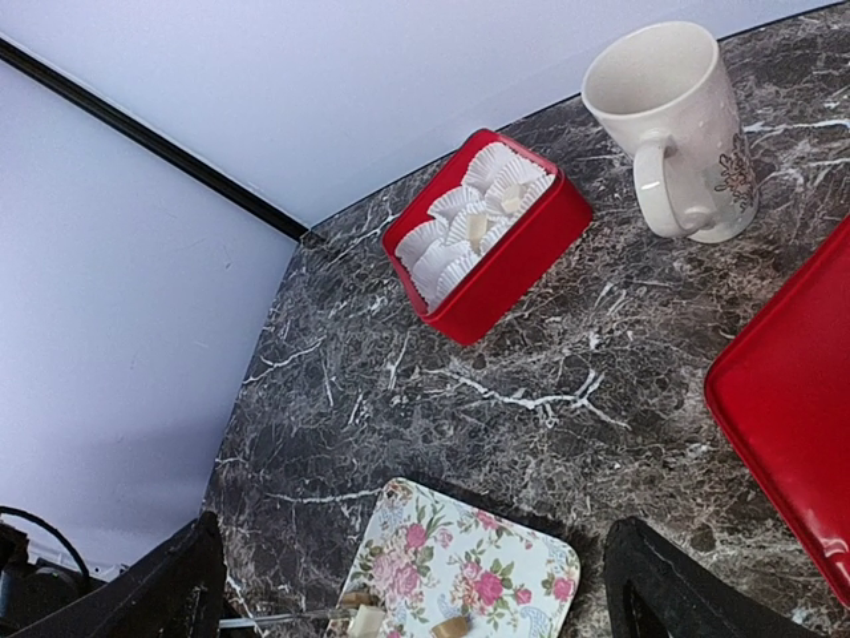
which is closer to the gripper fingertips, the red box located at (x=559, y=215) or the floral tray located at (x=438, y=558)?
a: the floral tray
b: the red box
a
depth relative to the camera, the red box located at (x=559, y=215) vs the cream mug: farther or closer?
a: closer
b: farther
b
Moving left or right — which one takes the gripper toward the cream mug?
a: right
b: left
a
